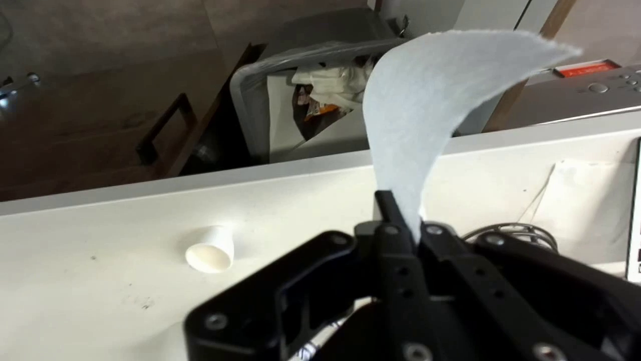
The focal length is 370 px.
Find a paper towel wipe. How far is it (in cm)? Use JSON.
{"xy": [441, 73], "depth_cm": 14.7}
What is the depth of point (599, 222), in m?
0.515
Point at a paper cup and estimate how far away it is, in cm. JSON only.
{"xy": [210, 253], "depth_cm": 51.6}
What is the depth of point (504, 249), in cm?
11.5
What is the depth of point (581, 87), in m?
0.513
